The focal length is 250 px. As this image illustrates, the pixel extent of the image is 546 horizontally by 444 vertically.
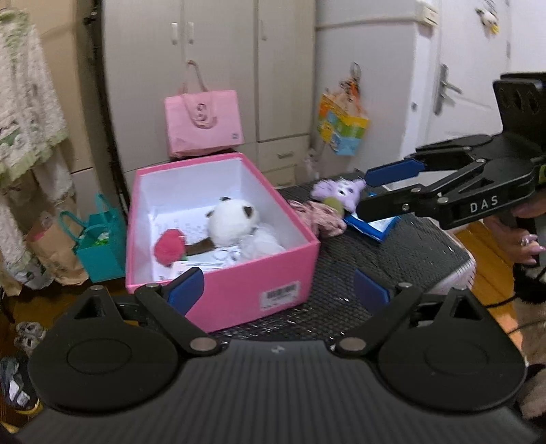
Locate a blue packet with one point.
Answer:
(371, 225)

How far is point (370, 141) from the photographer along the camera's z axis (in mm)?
1036

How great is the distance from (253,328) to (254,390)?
0.273 metres

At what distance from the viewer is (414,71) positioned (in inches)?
28.46

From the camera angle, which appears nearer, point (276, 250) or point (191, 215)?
point (276, 250)

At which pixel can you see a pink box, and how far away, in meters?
(239, 294), 0.262 meters

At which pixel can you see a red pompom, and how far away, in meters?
(169, 246), 0.348 meters

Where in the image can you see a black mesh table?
(402,253)

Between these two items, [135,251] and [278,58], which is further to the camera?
[278,58]

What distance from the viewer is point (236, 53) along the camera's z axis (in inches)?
39.47

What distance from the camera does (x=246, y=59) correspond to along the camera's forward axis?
1.042 meters

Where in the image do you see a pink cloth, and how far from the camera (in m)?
(317, 215), 0.418 m

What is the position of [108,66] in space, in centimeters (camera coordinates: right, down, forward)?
(-68.8, -59.1, 75.1)

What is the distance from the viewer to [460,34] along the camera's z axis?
0.667m

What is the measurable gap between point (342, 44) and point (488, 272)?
1592 millimetres

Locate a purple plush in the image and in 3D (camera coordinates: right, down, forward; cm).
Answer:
(337,191), at (12.7, -3.9, 51.5)

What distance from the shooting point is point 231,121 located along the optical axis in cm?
104.0

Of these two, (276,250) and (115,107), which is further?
(115,107)

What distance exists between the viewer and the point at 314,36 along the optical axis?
44.43 inches

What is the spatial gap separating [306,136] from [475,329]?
1477mm

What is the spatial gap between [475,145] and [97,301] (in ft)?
0.901

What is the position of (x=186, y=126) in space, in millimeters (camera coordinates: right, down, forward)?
(-370, -346, 964)

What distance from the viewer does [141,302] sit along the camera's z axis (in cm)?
7.8
